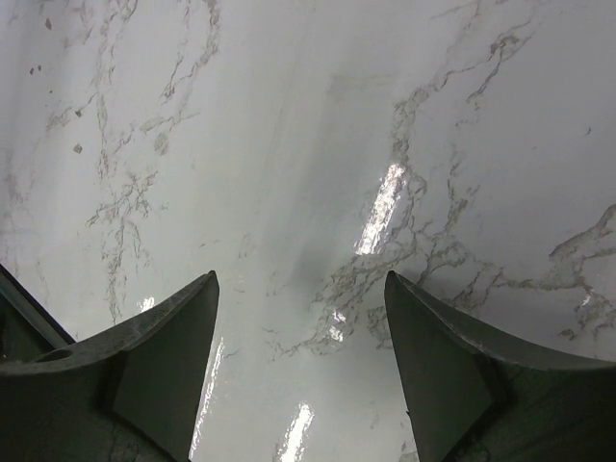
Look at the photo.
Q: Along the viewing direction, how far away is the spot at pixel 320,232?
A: 17.0 cm
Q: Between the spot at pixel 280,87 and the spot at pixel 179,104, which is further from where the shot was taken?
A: the spot at pixel 179,104
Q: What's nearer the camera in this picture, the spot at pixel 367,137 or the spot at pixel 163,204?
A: the spot at pixel 367,137
